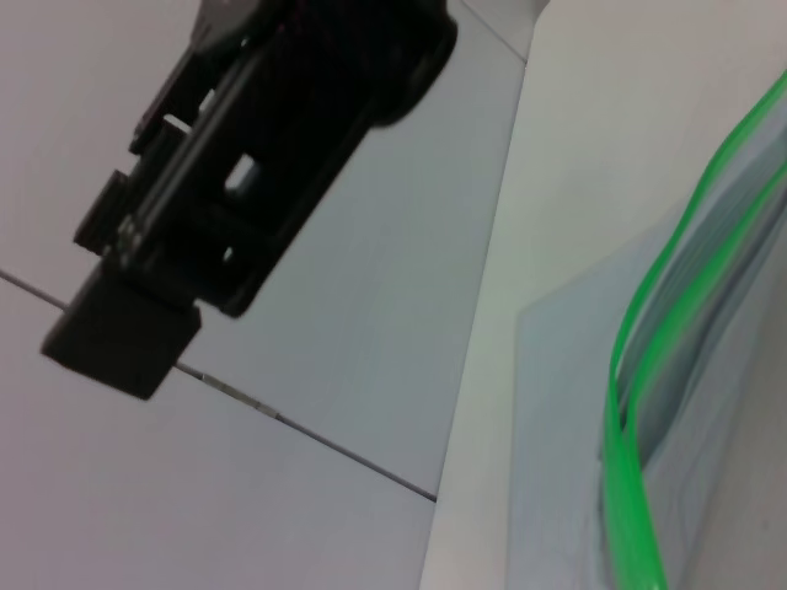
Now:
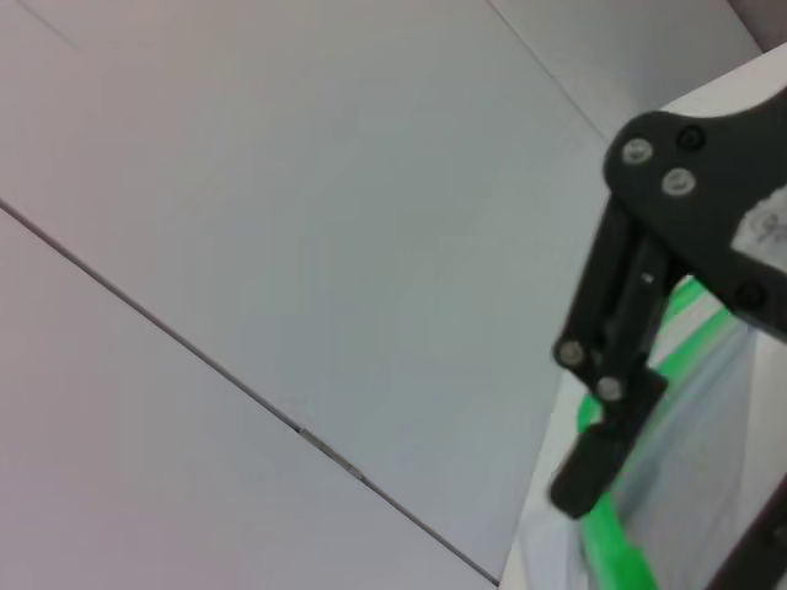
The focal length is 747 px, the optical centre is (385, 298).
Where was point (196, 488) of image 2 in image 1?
[89, 451]
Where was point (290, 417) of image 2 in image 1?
[187, 364]
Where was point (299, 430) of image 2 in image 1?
[199, 376]
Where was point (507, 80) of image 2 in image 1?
out of view
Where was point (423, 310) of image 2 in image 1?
[322, 235]
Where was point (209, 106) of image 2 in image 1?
[43, 38]
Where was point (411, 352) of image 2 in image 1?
[314, 280]
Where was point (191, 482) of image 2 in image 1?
[82, 446]
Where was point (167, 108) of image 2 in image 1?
out of view
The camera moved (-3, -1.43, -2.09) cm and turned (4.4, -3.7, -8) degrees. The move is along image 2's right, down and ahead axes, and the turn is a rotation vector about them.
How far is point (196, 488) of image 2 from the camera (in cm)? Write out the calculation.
Same point in image 1: (89, 451)
Lens distortion: small
Corrected for the turn = (89, 451) rotated by (-4.4, 3.7, 8) degrees = (117, 468)
Disparity in x = 117 − 196 = -79 px
Pixels from centre = 117 − 385 = -268 px
Depth = (focal length × move right − pixels from centre × move ahead) / disparity = (747 × (-3) − (-268) × (-2.09)) / (-79) = (-2241 − 560.12) / (-79) = -2801.12 / (-79) = 35.5 cm
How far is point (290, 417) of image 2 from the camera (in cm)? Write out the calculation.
Same point in image 1: (187, 364)
Lens distortion: small
Corrected for the turn = (187, 364) rotated by (-4.4, 3.7, 8) degrees = (225, 396)
Disparity in x = 225 − 290 = -65 px
Pixels from centre = 225 − 385 = -160 px
Depth = (focal length × move right − pixels from centre × move ahead) / disparity = (747 × (-3) − (-160) × (-2.09)) / (-65) = (-2241 − 334.4) / (-65) = -2575.4 / (-65) = 39.6 cm
